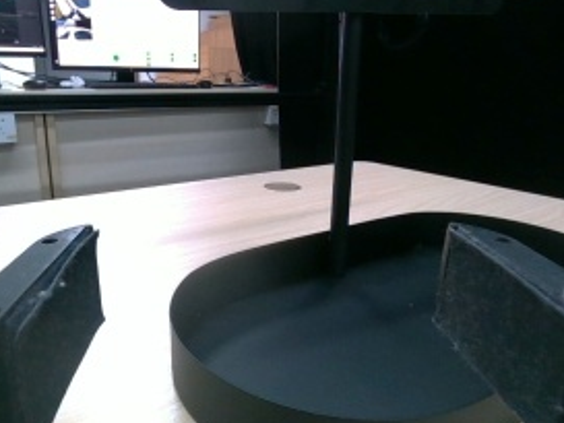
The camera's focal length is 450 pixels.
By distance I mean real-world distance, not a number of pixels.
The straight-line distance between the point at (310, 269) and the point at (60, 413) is 18.3 centimeters.
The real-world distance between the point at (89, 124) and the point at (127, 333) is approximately 130.6 centimeters.
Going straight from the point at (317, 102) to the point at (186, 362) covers 155.3 centimeters.
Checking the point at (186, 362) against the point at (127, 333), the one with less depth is the point at (186, 362).
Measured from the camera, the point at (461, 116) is 114.3 centimeters away.
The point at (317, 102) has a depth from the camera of 165.2 centimeters.
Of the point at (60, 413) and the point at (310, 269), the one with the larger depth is the point at (310, 269).
